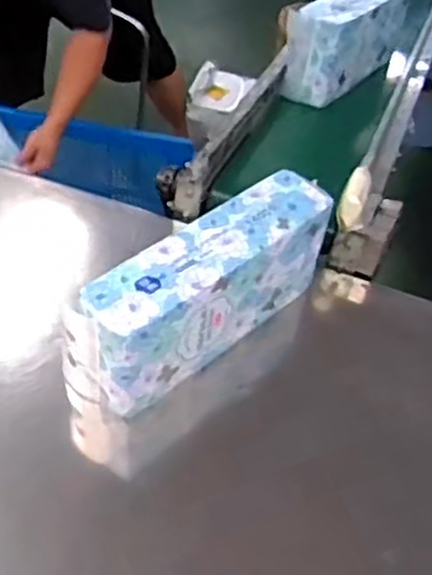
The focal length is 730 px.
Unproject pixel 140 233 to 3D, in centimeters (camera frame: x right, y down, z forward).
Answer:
(-11.2, -8.1, 108.4)

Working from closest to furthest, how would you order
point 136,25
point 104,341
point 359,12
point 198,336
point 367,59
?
point 104,341
point 198,336
point 359,12
point 367,59
point 136,25

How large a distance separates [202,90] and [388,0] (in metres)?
0.390

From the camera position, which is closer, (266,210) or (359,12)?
(266,210)

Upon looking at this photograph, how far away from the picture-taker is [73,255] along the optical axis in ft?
3.422

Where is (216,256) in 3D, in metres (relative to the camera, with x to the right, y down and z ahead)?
(0.000, -0.036, 0.850)

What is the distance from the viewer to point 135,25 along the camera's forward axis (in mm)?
1906

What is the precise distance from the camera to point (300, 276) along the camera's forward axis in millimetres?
1017

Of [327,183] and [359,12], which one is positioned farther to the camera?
[327,183]

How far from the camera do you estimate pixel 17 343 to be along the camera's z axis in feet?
3.196

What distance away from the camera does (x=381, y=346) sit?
1103 mm

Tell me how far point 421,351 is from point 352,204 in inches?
9.57

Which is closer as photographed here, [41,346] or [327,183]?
[41,346]

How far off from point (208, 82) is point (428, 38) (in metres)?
0.713

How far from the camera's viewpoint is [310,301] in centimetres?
114.3

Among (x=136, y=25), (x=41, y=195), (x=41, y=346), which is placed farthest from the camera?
(x=136, y=25)

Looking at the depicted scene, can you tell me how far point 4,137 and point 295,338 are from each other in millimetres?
838

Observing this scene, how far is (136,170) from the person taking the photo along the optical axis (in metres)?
2.001

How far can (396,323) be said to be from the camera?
109.1 centimetres

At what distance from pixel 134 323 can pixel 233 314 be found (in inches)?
7.23

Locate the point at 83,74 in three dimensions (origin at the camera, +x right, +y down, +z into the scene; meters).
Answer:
(-0.288, -0.463, 1.588)

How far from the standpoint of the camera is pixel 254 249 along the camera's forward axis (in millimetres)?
865

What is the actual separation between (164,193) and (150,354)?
0.403 m
